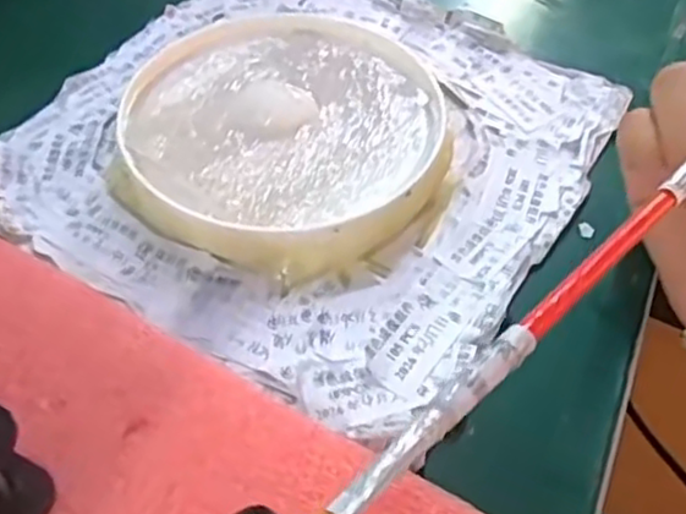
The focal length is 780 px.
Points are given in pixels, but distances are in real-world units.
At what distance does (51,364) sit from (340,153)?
0.395ft

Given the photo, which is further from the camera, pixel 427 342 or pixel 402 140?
pixel 402 140

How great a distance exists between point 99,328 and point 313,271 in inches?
2.74

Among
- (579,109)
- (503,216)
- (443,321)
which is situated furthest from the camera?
(579,109)

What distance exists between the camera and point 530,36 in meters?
0.345

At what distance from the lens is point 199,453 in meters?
0.214

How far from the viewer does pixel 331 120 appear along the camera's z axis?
0.293 m

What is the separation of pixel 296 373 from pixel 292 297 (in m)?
0.028

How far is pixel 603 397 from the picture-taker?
0.240 metres

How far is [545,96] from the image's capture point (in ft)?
1.038

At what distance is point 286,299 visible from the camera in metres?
0.254

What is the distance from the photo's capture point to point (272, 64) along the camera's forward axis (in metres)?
0.310

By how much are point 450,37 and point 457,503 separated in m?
0.212

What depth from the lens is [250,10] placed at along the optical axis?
35.3 centimetres

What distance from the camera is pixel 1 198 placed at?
0.904ft

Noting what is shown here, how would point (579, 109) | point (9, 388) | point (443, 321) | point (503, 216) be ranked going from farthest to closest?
point (579, 109)
point (503, 216)
point (443, 321)
point (9, 388)

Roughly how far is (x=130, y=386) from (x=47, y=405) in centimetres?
2.3

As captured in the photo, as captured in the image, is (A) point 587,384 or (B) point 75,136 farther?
(B) point 75,136

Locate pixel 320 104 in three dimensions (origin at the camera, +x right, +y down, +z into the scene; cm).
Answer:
(-0.8, -5.9, 29.7)

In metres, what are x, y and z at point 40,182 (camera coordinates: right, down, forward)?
(-0.111, -0.027, 0.284)

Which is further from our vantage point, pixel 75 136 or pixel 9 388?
pixel 75 136

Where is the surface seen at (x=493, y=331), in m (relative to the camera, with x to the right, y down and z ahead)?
(0.047, 0.023, 0.245)

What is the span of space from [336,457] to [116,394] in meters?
0.065
